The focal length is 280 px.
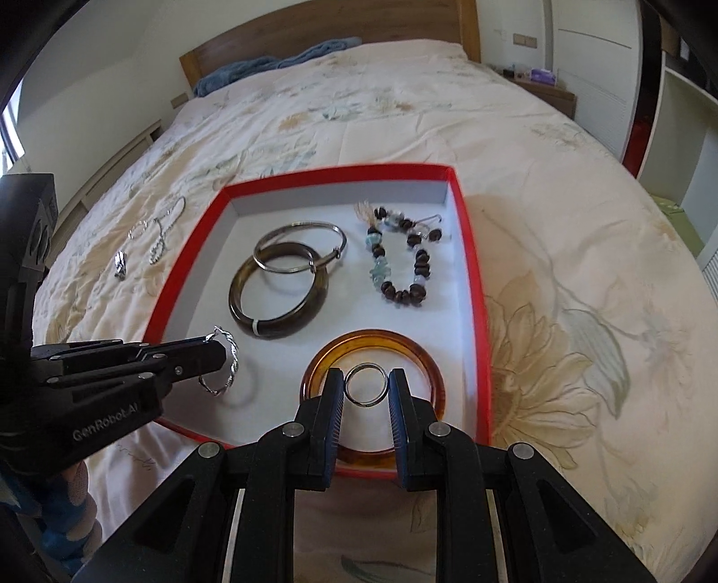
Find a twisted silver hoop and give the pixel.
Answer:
(231, 363)

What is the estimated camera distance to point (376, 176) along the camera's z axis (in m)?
0.205

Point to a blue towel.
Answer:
(269, 62)

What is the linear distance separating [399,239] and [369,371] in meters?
0.099

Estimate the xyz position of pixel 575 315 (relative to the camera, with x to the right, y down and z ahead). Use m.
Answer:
(0.127, 0.006, 0.132)

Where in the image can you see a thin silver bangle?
[273,236]

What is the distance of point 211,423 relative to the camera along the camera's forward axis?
14.7 centimetres

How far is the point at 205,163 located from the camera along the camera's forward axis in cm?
39.4

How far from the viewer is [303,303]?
0.174 meters

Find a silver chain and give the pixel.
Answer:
[164, 233]

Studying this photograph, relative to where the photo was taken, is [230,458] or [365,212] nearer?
[230,458]

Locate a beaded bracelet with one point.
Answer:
(399, 287)

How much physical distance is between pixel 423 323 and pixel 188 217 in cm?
31.1

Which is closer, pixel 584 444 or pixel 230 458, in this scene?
pixel 230 458

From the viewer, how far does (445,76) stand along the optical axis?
1.851 ft

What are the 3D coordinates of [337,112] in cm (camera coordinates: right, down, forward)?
(-5.0, -34.0, 40.2)

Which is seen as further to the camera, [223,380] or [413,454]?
[223,380]

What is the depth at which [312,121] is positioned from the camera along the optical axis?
395 mm

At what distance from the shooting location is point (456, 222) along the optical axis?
0.178 m

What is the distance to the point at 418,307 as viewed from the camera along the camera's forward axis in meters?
0.169

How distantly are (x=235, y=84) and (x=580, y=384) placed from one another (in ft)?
5.367

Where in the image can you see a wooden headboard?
[323,32]

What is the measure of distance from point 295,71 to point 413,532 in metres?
1.381
